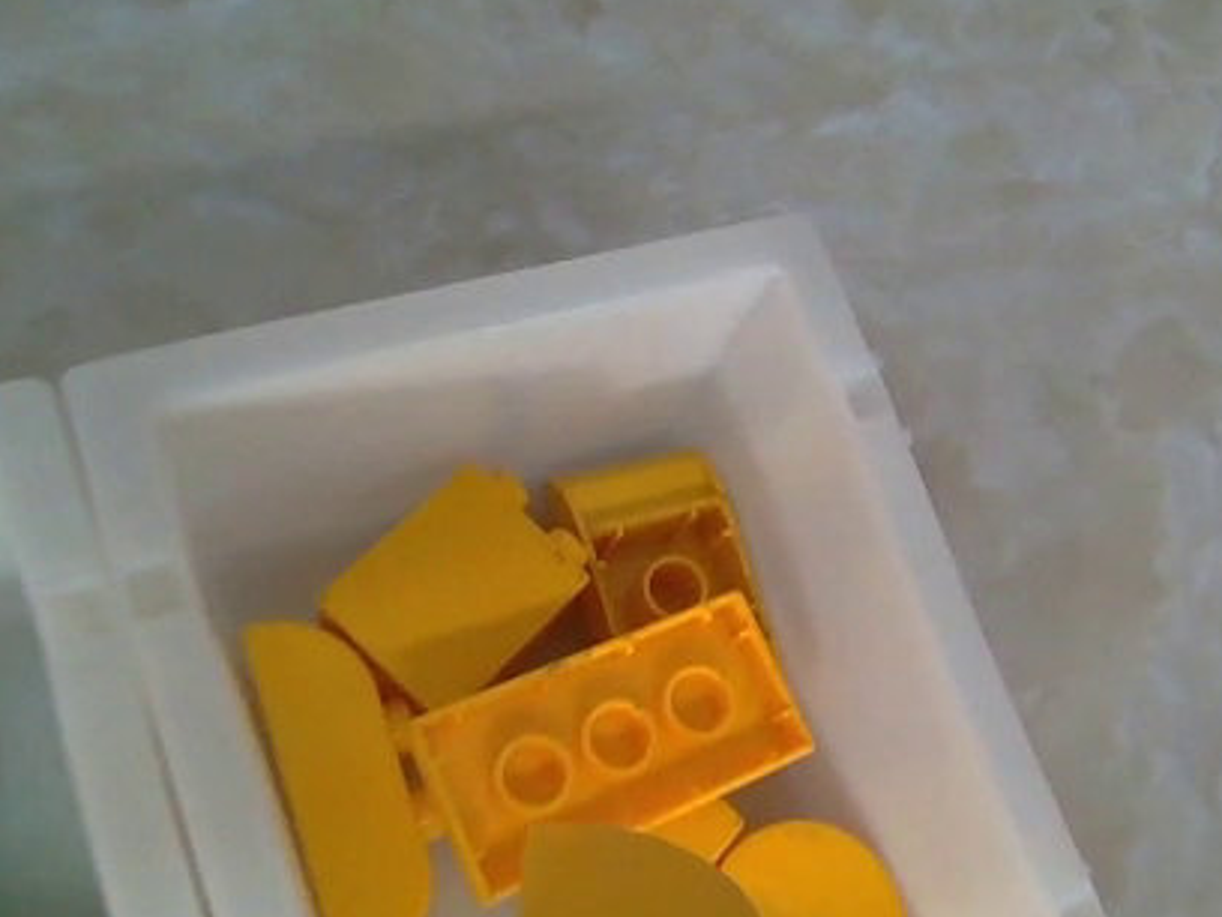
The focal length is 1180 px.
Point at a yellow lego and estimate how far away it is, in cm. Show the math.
Pixel: (462, 582)
Opposite edges: (378, 667), (528, 517)
Apparent span = sqrt((528 - 378)^2 + (667 - 517)^2) = 212 px
Physical span ≈ 3.9 cm
Distance = focal length * physical span / apparent span = 1180 * 3.9 / 212 = 21.7 cm
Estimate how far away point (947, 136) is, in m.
0.31
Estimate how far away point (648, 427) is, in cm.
23.3
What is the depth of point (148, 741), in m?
0.15
